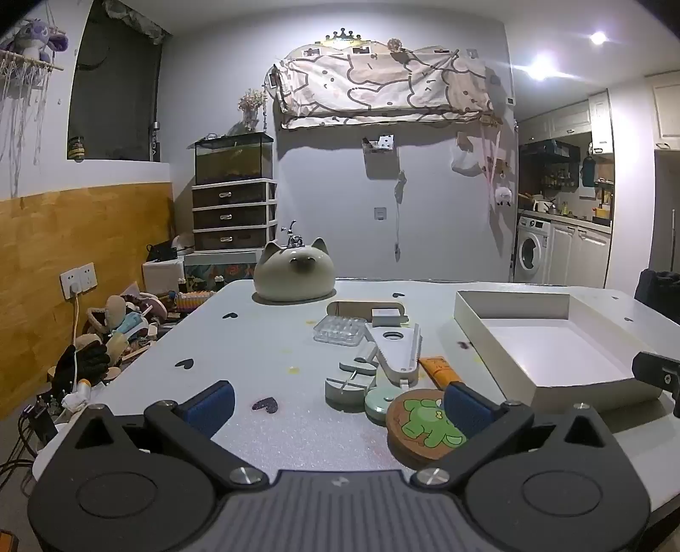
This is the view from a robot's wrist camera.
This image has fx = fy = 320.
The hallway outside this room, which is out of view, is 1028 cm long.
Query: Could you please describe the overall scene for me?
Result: A robot gripper with dark jaws and blue pads faces a pale table holding assorted small objects, an open box and a round container with cat-like ears. Behind it are a light wall with a patterned cloth hung high up, a set of drawers and a cluttered pile on the left. A kitchen area with pale cabinets is visible on the right.
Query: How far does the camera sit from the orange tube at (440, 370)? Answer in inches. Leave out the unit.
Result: 14.8
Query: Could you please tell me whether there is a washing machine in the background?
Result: Yes, there is.
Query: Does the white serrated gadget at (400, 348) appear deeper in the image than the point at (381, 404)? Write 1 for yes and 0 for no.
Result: 1
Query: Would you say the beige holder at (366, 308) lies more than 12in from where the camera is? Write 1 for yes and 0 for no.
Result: 1
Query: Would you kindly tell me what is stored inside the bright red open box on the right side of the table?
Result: The open box on the right is actually white, and it looks empty.
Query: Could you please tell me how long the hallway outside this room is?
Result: The hallway outside this room is 1028 cm long.
